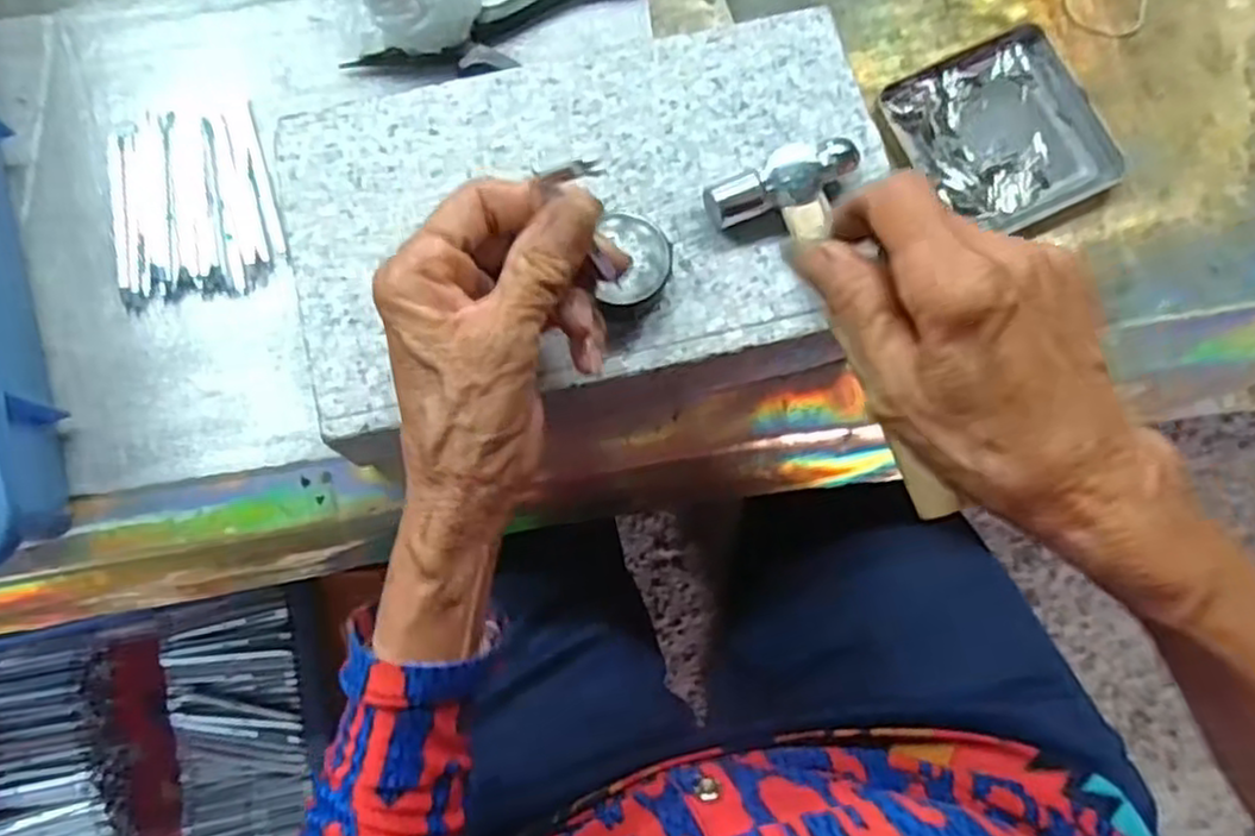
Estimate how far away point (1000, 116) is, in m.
0.420
